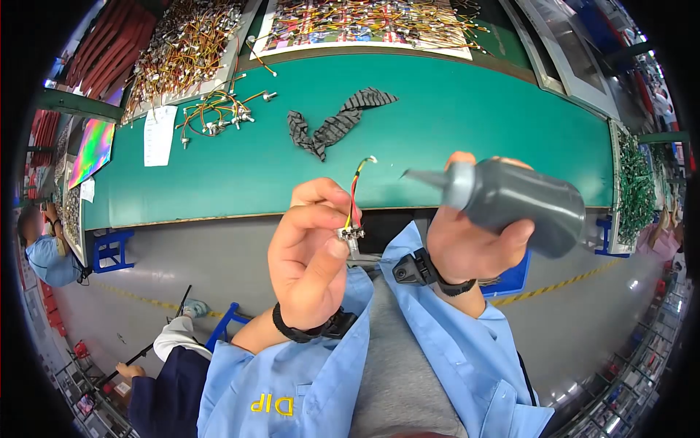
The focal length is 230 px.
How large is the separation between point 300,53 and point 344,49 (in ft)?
0.28

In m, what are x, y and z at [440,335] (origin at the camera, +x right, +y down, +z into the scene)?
(0.100, 0.130, 0.236)

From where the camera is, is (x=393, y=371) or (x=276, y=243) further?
(x=393, y=371)

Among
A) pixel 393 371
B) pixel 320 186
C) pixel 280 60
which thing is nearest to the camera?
pixel 320 186

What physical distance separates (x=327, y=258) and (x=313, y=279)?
0.02 metres

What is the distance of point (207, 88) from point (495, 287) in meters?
1.20

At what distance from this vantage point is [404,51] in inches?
12.99

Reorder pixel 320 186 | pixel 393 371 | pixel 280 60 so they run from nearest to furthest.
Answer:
pixel 320 186, pixel 393 371, pixel 280 60

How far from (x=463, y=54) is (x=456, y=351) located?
534 millimetres

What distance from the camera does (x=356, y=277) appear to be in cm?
35.7

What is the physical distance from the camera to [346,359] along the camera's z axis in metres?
0.19

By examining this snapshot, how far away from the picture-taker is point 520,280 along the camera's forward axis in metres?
0.85

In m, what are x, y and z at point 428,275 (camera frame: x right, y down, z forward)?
(0.080, 0.054, 0.241)

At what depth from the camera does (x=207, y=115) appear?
0.35 meters

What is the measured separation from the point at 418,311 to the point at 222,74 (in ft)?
1.81

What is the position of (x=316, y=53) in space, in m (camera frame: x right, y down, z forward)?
(-0.081, -0.335, 0.331)

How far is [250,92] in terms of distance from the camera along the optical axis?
1.113 ft

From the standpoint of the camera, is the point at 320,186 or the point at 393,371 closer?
the point at 320,186

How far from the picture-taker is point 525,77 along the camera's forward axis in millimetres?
336

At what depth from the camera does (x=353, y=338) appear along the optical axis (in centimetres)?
21.9

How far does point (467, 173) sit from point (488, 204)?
22 mm

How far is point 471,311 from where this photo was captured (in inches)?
11.69
